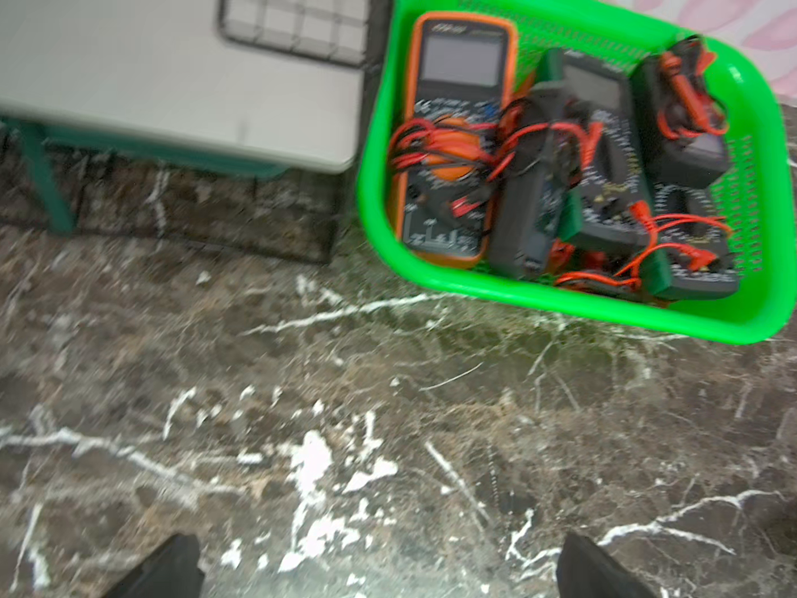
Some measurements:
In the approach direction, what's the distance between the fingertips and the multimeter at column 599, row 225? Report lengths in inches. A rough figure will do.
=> Around 9 inches
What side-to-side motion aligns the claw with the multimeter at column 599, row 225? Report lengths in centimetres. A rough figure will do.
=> Right 17 centimetres
